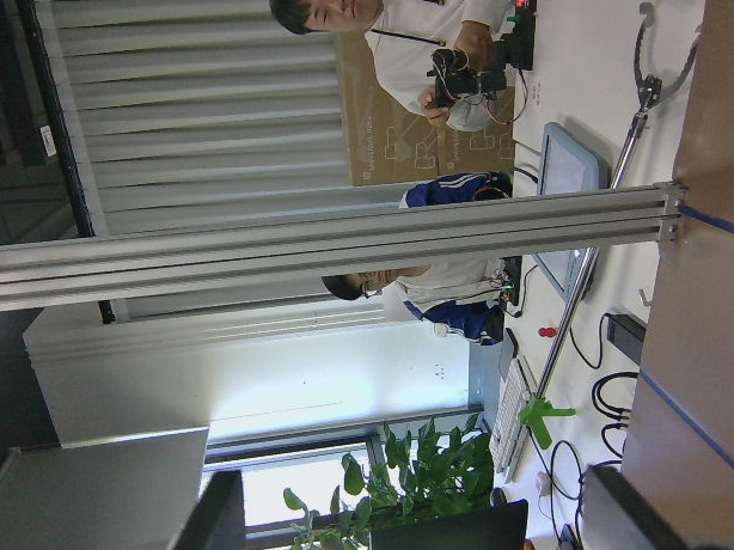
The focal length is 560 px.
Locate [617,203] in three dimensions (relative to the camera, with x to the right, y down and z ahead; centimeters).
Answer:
(28.0, -8.0, 62.1)

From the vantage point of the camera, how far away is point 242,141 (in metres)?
3.402

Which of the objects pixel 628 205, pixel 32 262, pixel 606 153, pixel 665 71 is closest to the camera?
pixel 32 262

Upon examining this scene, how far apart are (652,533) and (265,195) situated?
11.638ft

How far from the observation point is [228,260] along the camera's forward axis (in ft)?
1.918

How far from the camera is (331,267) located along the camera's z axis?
1.974ft

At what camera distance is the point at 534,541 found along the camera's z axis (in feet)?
4.615

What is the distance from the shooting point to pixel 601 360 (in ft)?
3.277

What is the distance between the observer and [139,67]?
3.190 meters

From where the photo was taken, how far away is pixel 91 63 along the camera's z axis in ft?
10.378

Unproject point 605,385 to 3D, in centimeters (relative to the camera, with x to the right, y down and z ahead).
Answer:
(41.7, 19.4, 96.9)

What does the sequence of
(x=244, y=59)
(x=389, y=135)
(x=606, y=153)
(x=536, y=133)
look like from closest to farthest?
(x=606, y=153) → (x=536, y=133) → (x=389, y=135) → (x=244, y=59)

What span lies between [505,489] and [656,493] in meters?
0.937

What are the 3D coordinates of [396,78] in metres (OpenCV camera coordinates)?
(0.083, -0.556, 1.577)

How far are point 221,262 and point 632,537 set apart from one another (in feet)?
1.693

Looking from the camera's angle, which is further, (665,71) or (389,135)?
(389,135)

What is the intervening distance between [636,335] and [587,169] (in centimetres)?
28.3

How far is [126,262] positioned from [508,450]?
1.213m

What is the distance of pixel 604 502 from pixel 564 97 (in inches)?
40.95

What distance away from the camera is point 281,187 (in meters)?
3.532

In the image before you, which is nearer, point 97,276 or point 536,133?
point 97,276

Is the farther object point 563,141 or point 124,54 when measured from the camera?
point 124,54

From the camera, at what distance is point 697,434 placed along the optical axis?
2.156ft
